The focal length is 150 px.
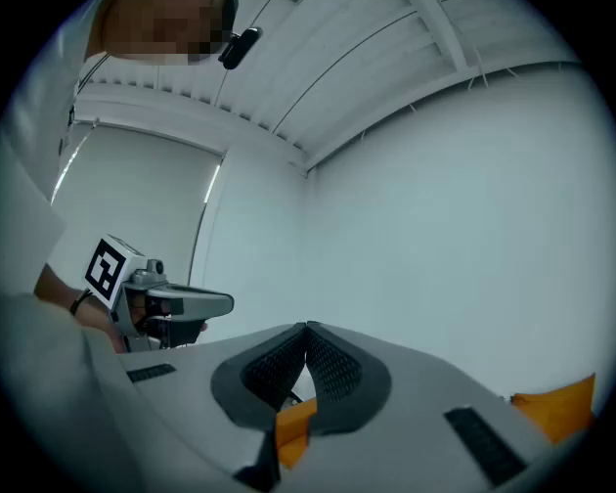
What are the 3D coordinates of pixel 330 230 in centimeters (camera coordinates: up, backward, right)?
(17.0, -153.4, 23.1)

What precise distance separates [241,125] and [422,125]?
71.51 inches

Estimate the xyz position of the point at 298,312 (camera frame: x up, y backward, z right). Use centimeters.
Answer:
(-66.1, -140.4, -9.3)

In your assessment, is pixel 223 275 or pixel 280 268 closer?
pixel 223 275

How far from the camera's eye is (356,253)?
4.018 ft

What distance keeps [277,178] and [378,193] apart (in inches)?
41.88

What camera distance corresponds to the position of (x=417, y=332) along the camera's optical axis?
71.2 cm

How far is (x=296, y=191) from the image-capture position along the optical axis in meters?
1.69

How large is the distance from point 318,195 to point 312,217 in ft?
1.17

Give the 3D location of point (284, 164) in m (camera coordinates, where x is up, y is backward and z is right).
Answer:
(0.978, -1.620, -0.288)

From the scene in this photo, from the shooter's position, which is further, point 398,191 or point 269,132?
point 269,132

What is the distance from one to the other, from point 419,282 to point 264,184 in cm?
156.5

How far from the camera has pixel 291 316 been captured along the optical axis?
1340 mm

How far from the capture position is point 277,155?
61.13 inches

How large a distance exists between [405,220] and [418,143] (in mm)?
762

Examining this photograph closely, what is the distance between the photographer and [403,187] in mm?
1025

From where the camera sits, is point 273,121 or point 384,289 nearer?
point 384,289

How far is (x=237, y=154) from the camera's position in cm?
122.4

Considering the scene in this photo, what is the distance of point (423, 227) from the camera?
853 millimetres

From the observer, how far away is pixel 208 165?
41.87 inches

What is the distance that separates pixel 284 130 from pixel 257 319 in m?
2.05
